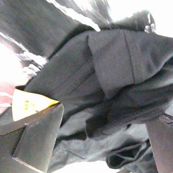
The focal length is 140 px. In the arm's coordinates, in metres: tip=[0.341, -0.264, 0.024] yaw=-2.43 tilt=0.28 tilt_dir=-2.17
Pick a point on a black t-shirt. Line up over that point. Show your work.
Black t-shirt: at (131, 70)
Spot straight below the gripper: (101, 105)
Gap right in the image: about 0.020 m
Gap up in the image: about 0.053 m
Image right, in the arm's axes = (cos(yaw), sin(yaw)) = (cos(-2.43), sin(-2.43)) = (-0.757, -0.653)
Image up, in the arm's axes = (-sin(yaw), cos(yaw)) = (0.653, -0.757)
Move = gap right * image right + gap up * image up = 0.020 * (-0.757, -0.653) + 0.053 * (0.653, -0.757) = (0.019, -0.053) m
Target = tip + move = (0.341, -0.264) + (0.019, -0.053) = (0.360, -0.317) m
Distance to move = sqrt(0.019^2 + (-0.053)^2) = 0.056 m
Already lined up (within 0.02 m)? 0.056 >= 0.02, so no
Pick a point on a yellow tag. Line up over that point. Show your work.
Yellow tag: at (26, 105)
Spot straight below the gripper: (101, 105)
Gap right in the image: about -0.068 m
Gap up in the image: about 0.019 m
Image right, in the arm's axes = (cos(yaw), sin(yaw)) = (cos(-2.43), sin(-2.43)) = (-0.757, -0.653)
Image up, in the arm's axes = (-sin(yaw), cos(yaw)) = (0.653, -0.757)
Move = gap right * image right + gap up * image up = -0.068 * (-0.757, -0.653) + 0.019 * (0.653, -0.757) = (0.064, 0.030) m
Target = tip + move = (0.341, -0.264) + (0.064, 0.030) = (0.405, -0.234) m
Distance to move = sqrt(0.064^2 + 0.030^2) = 0.071 m
Already lined up (within 0.02 m)? 0.071 >= 0.02, so no
